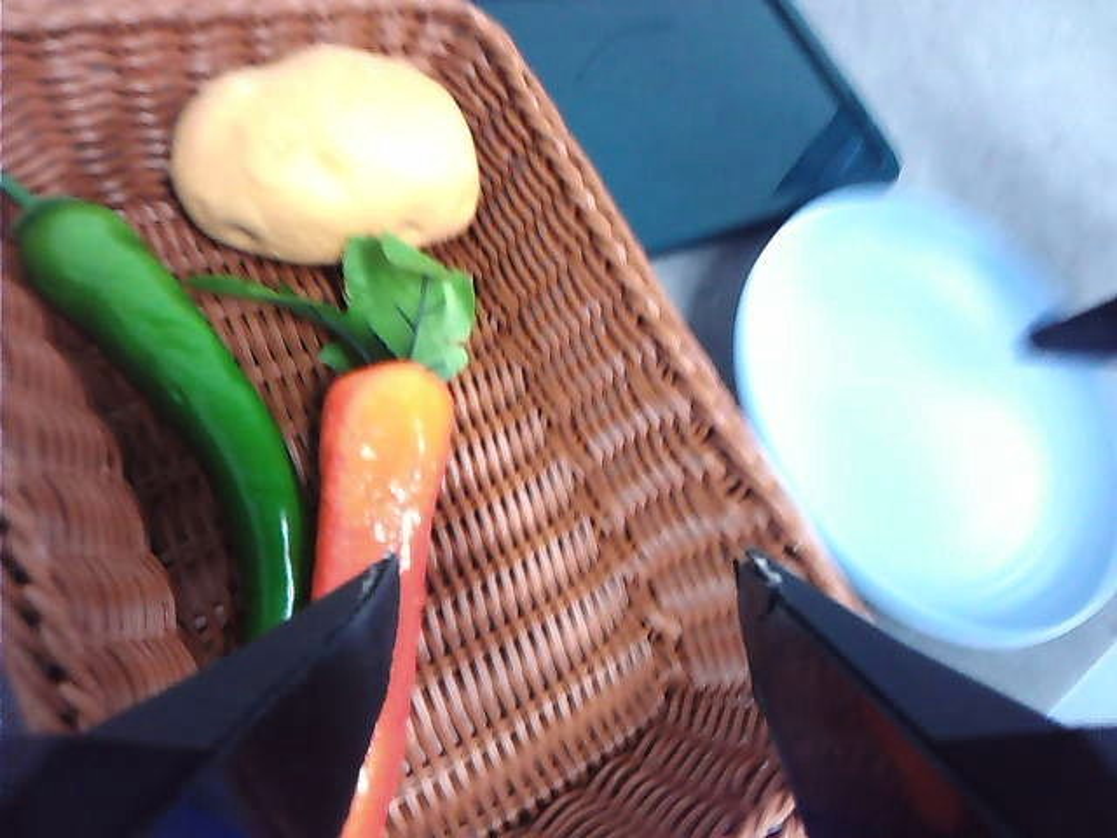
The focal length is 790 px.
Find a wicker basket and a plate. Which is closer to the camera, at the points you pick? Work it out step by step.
Wicker basket: pixel (583, 707), depth ≈ 25.8 cm
Plate: pixel (945, 449), depth ≈ 37.6 cm
Comparison: 25.8 < 37.6
Closer to the camera: wicker basket
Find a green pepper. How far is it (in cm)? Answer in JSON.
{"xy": [88, 261], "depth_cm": 21.8}
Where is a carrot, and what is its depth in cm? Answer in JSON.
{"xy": [390, 411], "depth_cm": 22.0}
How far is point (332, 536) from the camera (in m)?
0.213
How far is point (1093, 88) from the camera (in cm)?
59.9
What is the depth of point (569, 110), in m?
0.372
